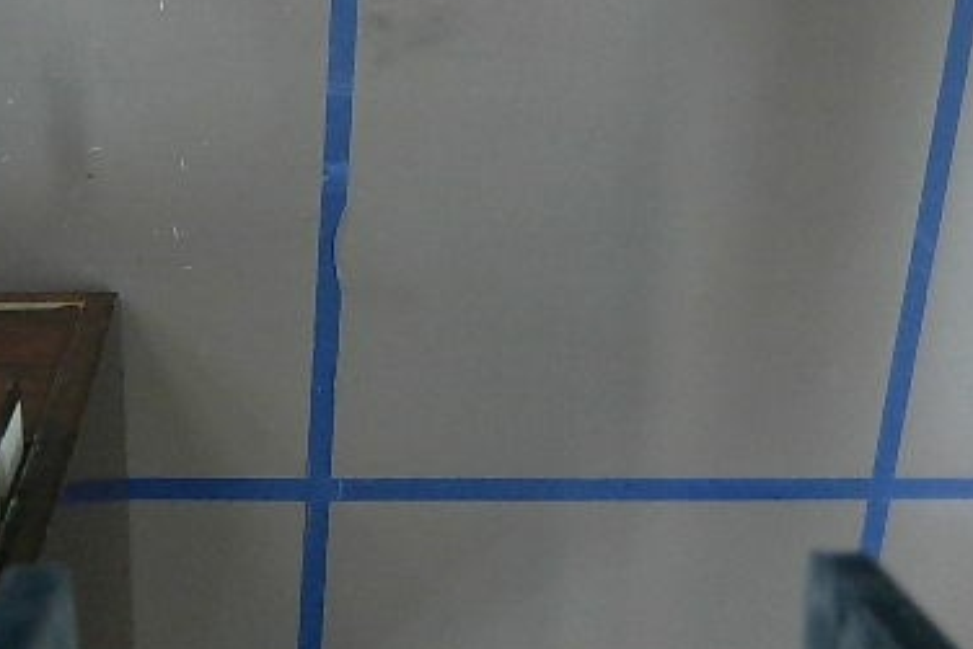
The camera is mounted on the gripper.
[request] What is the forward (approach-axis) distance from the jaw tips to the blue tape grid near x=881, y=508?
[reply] 13.4in
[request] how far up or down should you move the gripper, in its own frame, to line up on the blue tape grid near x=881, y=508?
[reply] 5.1in down
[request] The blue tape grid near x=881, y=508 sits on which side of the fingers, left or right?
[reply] right
